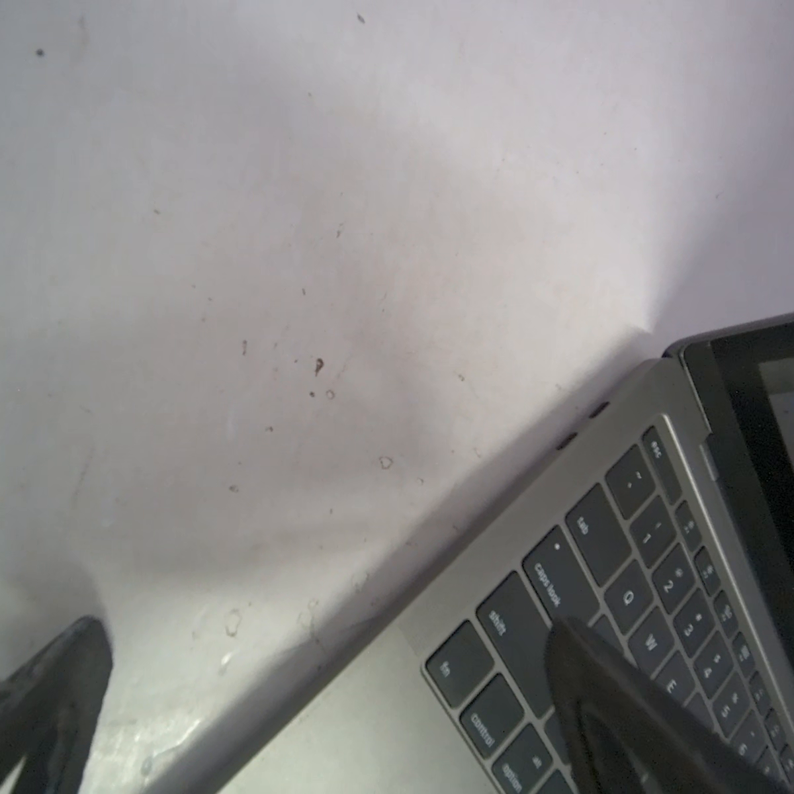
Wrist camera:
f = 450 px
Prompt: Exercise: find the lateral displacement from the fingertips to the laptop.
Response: Roughly 144 mm right for the laptop.

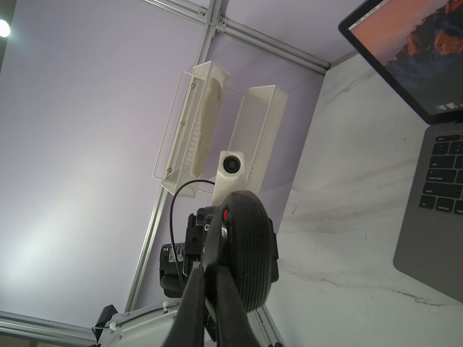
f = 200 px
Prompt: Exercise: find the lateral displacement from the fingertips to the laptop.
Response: Roughly 246 mm right for the laptop.

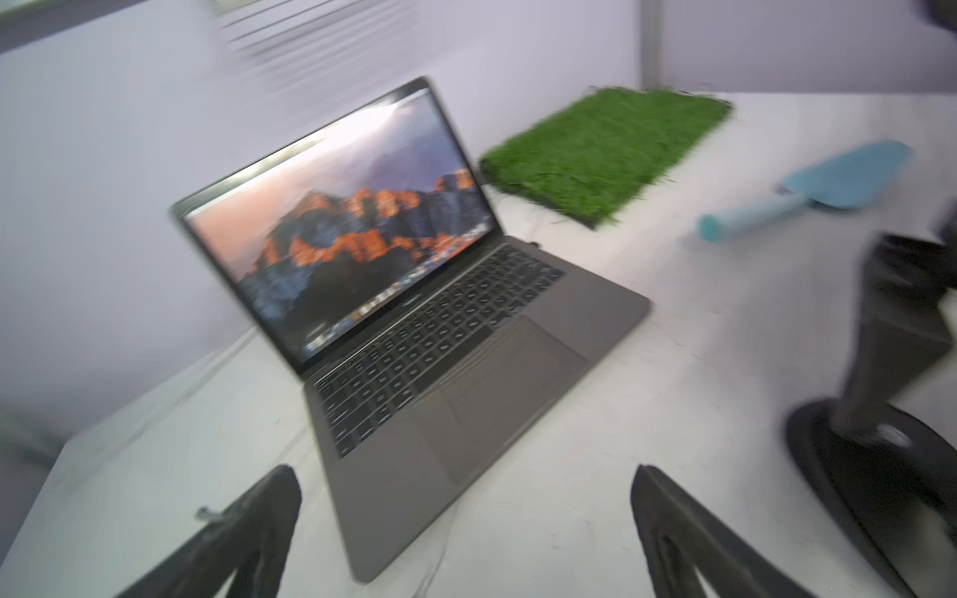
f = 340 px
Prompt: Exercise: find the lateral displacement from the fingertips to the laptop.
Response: Roughly 38 mm left for the laptop.

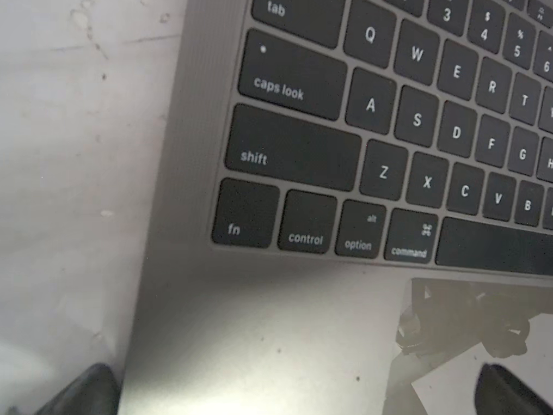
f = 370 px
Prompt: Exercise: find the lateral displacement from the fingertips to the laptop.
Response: Roughly 55 mm right for the laptop.

